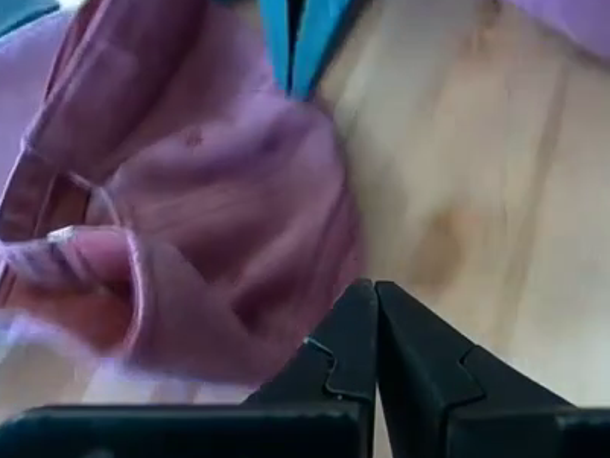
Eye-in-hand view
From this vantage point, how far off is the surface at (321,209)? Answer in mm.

211

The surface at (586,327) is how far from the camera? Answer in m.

0.166

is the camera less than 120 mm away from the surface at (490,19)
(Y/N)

N

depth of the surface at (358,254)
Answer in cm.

20.3

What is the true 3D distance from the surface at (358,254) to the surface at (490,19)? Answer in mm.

145

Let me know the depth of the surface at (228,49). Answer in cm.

24.7

